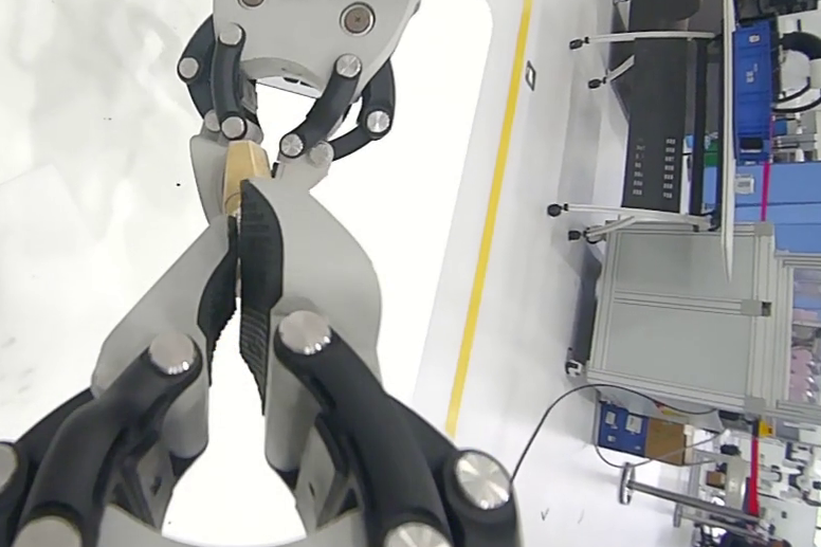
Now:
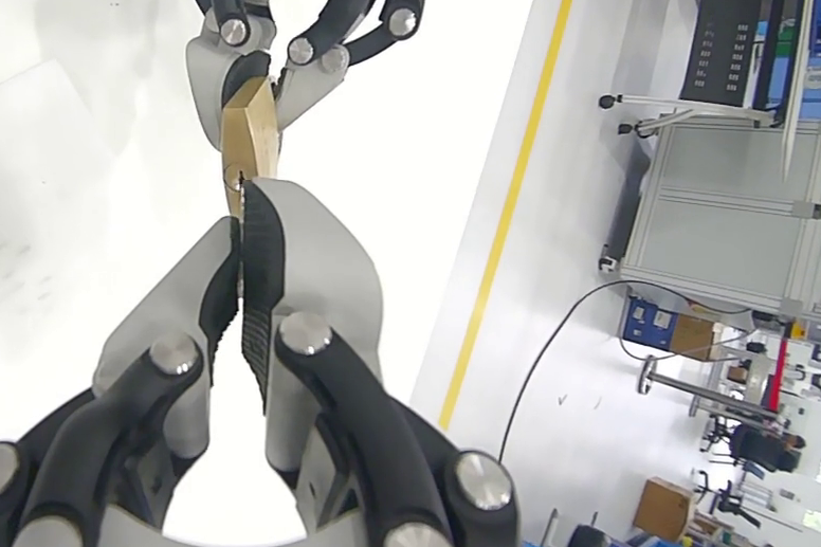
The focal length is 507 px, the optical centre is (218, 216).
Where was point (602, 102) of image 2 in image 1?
[550, 210]
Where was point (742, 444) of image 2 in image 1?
out of view
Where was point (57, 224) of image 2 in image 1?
[43, 317]
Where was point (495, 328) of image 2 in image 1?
[471, 436]
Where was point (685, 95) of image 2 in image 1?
[625, 203]
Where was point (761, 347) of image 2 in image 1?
[734, 449]
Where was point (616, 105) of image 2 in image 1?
[563, 213]
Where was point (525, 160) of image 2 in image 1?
[484, 266]
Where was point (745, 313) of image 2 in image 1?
[712, 414]
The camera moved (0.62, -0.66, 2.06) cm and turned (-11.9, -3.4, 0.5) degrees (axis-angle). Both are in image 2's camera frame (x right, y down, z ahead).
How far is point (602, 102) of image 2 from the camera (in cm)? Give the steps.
Same point in image 1: (550, 210)
Lens distortion: too large to triangulate
Depth by eye ~ 238.2 cm
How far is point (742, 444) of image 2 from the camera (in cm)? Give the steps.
Same point in image 1: out of view, so can't triangulate
Depth by eye ~ 461.6 cm
